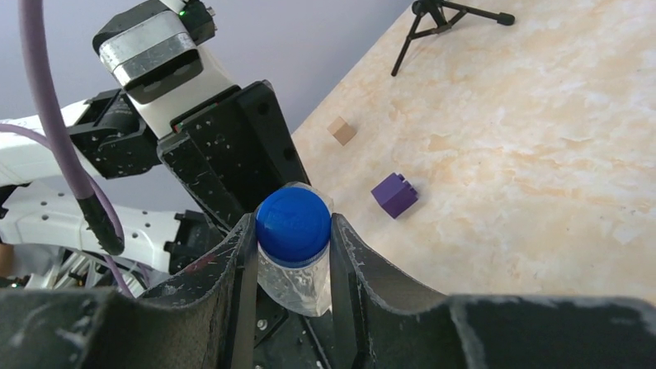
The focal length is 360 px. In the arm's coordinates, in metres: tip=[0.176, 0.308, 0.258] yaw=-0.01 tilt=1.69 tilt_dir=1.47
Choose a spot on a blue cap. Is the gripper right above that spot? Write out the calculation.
Blue cap: at (292, 223)
Spot straight below the gripper: (296, 222)
Error right in the image: about 0.006 m
Error up in the image: about -0.011 m
Image right, in the arm's axes = (cos(yaw), sin(yaw)) = (cos(-0.01), sin(-0.01)) = (1.000, -0.010)
Image up, in the arm's axes = (-sin(yaw), cos(yaw)) = (0.010, 1.000)
Move = error right * image right + error up * image up = 0.006 * (1.000, -0.010) + (-0.011) * (0.010, 1.000) = (0.006, -0.011) m
Goal = tip + move = (0.176, 0.308) + (0.006, -0.011) = (0.182, 0.297) m
Distance to move = sqrt(0.006^2 + (-0.011)^2) = 0.013 m
Lined up (within 0.02 m)? 0.013 < 0.02, so yes
